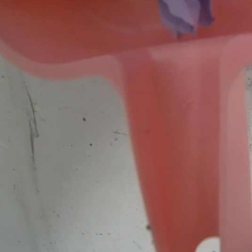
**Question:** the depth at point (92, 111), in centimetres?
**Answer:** 19.5 centimetres from the camera.

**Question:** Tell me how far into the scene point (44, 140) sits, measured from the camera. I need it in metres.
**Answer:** Its depth is about 0.233 metres.

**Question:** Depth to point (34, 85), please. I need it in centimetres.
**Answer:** Point (34, 85) sits about 21.3 centimetres away.

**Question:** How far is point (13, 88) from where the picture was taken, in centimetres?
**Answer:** The depth is 22.6 centimetres.

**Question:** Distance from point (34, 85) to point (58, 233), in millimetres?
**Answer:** Best guess: 119 millimetres.

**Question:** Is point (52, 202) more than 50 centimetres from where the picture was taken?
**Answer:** no

